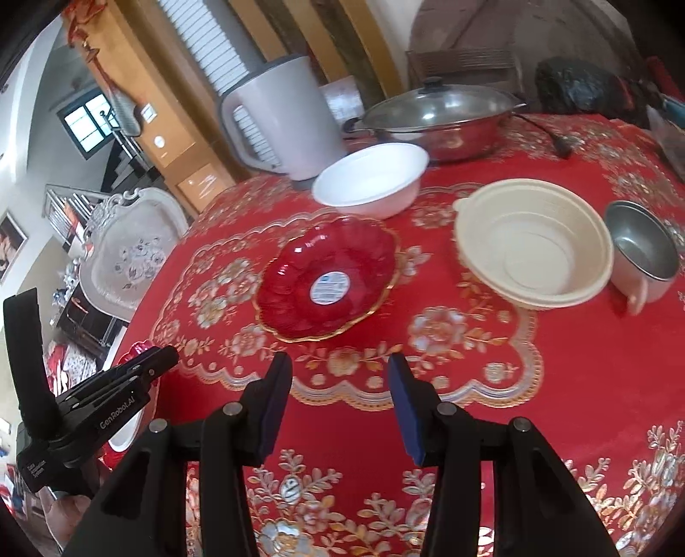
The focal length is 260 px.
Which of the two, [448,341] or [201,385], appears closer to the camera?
[448,341]

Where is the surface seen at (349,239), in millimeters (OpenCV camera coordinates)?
(11, -58, 296)

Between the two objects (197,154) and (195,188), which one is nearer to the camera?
(197,154)

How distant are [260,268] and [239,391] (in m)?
0.177

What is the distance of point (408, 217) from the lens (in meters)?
0.305

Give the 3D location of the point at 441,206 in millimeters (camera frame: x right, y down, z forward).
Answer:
(124, -103, 295)

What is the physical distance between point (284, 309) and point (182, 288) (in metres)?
0.295

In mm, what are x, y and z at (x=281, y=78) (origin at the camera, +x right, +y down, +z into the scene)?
(-92, -331, 306)

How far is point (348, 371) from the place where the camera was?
21.6cm

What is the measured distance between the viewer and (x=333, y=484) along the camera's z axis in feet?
0.521

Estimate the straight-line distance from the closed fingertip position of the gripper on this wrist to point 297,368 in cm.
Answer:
12.1

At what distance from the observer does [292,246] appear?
313 millimetres

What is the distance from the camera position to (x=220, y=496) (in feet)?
0.142

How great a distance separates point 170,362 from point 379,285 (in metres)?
0.200

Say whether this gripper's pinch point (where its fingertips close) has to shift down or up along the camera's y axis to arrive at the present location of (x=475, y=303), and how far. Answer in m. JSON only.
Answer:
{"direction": "up", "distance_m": 0.026}

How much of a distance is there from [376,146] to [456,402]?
34.2 centimetres

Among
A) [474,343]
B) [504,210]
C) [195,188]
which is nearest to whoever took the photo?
[474,343]

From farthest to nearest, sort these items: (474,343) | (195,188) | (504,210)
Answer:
(195,188), (504,210), (474,343)

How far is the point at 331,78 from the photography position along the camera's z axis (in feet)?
2.403

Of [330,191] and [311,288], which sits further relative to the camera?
[330,191]

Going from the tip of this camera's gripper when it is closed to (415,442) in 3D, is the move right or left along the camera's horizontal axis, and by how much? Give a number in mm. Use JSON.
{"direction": "right", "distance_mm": 23}

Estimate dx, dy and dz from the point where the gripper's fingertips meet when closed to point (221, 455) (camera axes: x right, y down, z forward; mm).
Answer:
(-33, 8, -73)

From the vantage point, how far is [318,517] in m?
0.143

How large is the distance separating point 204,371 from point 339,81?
967 millimetres

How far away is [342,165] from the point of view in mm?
356

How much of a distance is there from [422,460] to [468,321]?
0.158 metres

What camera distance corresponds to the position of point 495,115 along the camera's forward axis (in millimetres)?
241
